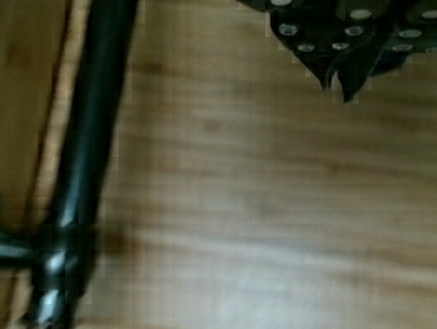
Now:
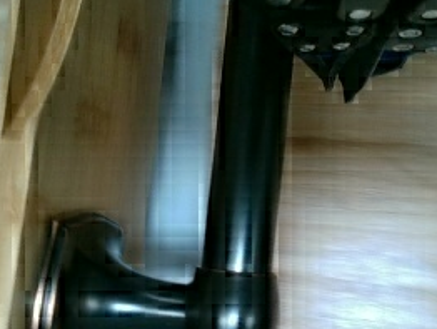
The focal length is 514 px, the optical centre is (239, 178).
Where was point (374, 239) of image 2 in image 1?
out of view
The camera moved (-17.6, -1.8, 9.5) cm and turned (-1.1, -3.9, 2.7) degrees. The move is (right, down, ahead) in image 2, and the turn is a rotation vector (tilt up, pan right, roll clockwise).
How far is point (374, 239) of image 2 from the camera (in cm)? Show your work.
Same point in image 1: out of view, so can't triangulate
Depth ~ 21.2 cm
